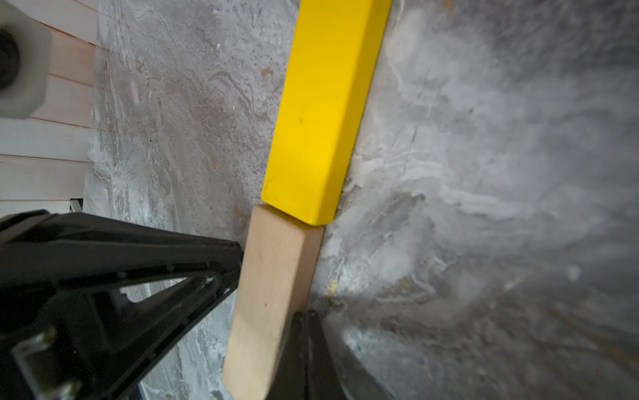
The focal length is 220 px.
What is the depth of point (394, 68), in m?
0.08
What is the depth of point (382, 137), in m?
0.08
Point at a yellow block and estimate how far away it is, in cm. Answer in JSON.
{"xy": [340, 27], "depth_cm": 7.1}
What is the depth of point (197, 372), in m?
0.15
